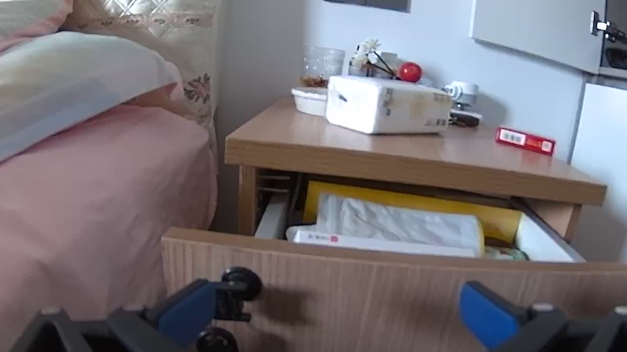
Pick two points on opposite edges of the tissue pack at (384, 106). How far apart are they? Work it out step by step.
Physical size ≈ 16.3 cm
Edges: (324, 100), (450, 114)
Apparent size = √((450 − 324)² + (114 − 100)²) = 127 px
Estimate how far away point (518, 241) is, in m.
0.45
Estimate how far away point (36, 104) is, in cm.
27.1
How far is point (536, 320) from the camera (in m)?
0.08
